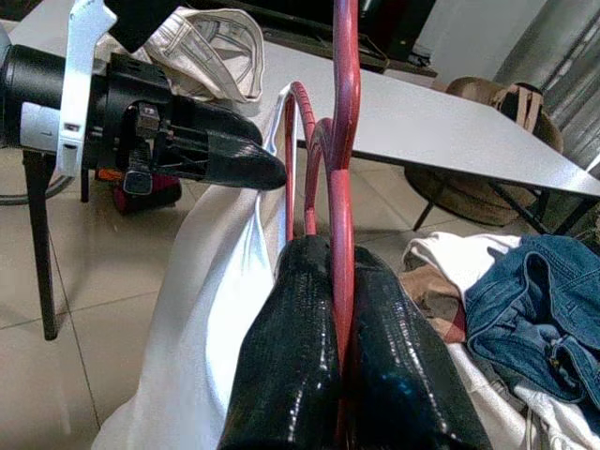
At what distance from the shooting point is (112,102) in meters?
0.17

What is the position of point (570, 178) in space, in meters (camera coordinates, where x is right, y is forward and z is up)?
(0.846, 1.179, 0.134)

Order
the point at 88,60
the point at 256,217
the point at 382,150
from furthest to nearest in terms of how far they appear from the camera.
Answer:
the point at 382,150, the point at 256,217, the point at 88,60

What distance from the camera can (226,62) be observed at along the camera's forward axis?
2.426ft

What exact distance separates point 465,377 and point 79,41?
0.49m

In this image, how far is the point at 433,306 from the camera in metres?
0.50

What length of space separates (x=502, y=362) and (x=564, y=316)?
136 mm

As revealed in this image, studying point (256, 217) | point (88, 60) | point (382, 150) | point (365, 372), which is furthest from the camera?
point (382, 150)

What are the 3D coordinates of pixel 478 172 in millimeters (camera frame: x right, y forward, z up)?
(451, 953, 125)

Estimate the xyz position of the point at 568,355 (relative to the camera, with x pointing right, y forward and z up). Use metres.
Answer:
(0.289, 0.406, -0.145)

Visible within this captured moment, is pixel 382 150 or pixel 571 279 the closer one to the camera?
pixel 571 279

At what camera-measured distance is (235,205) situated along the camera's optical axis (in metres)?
0.24

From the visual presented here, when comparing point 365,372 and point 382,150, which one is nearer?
point 365,372

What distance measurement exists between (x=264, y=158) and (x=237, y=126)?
0.116 ft

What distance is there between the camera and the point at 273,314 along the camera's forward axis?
0.06 m

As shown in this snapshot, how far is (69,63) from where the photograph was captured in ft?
0.53

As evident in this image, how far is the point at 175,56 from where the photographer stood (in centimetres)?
62.0

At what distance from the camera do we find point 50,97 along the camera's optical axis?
167mm

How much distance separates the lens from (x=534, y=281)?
51.6 cm

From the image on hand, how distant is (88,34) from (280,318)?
0.537 ft

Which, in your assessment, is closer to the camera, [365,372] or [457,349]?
[365,372]

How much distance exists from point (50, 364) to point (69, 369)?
0.166ft

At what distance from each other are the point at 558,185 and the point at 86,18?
1252 millimetres
